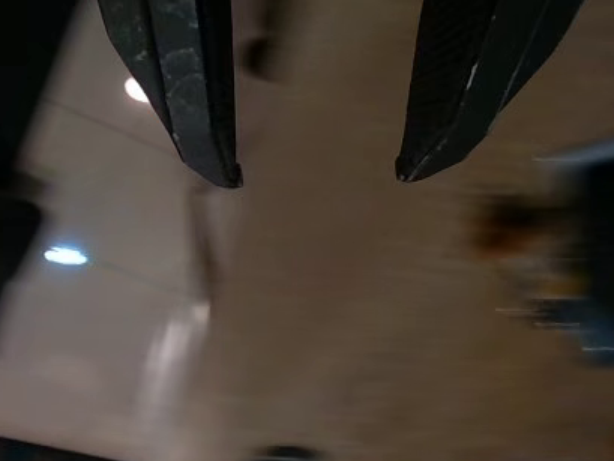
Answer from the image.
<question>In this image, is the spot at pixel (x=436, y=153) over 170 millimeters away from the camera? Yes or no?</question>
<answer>no</answer>
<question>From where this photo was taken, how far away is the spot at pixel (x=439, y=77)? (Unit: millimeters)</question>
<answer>The camera is 88 millimeters from the spot at pixel (x=439, y=77).</answer>
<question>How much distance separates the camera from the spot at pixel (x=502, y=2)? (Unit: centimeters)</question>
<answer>About 6.9 centimeters from the camera.</answer>
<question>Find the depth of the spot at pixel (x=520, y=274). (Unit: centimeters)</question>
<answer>Close to 29.4 centimeters.</answer>
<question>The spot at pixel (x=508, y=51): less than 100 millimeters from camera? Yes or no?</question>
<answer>yes</answer>
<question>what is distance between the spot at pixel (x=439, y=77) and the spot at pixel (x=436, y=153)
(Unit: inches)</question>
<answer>Just about 0.4 inches.</answer>
